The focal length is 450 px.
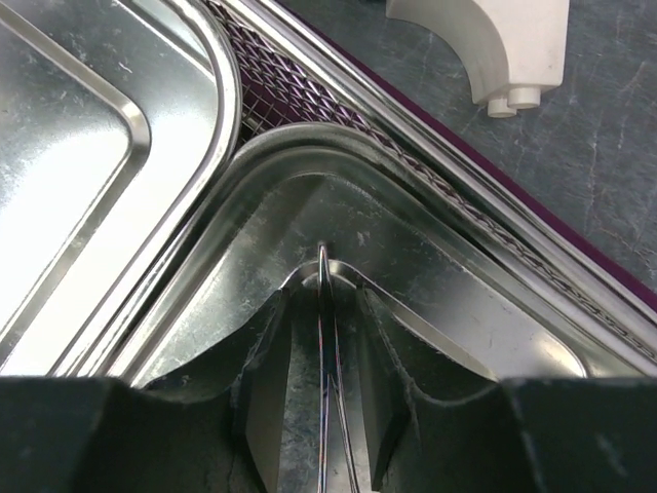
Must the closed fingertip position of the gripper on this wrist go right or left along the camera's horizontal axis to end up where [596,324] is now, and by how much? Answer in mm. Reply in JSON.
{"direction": "right", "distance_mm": 71}

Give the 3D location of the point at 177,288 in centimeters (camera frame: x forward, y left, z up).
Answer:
(14.6, 5.0, -1.4)

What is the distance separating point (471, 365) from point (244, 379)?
10.9cm

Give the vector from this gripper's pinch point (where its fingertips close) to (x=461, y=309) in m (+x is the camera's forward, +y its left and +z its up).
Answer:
(0.007, -0.049, -0.005)

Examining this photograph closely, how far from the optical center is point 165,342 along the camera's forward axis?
15.2 centimetres

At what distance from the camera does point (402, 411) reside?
59 mm

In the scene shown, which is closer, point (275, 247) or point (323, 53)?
point (323, 53)

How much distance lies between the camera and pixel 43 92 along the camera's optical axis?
0.145 meters

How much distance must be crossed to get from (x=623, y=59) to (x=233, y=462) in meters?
0.182

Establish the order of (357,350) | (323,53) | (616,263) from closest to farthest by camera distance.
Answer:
(323,53) → (357,350) → (616,263)

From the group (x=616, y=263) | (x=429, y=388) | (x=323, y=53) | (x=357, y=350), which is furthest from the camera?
(x=616, y=263)

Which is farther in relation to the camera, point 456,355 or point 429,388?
point 456,355

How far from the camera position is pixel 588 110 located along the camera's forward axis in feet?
0.524

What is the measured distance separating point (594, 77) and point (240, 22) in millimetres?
132

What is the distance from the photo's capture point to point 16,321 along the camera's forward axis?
6.03 inches

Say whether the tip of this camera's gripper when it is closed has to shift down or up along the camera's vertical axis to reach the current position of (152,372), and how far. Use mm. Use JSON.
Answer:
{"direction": "down", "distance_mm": 26}

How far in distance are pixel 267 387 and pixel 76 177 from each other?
108mm

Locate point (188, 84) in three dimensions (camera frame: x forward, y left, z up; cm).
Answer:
(14.5, 4.6, 5.3)

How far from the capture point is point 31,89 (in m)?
0.145

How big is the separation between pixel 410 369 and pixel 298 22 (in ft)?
0.238

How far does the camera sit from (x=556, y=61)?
0.416 feet

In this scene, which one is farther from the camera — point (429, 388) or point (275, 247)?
point (275, 247)

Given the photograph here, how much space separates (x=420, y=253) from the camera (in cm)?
15.4

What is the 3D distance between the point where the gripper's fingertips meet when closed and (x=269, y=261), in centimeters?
2.2

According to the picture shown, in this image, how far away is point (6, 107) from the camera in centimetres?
14.5

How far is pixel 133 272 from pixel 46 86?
0.275 feet

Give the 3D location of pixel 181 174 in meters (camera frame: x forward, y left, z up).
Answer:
(0.149, 0.050, 0.024)
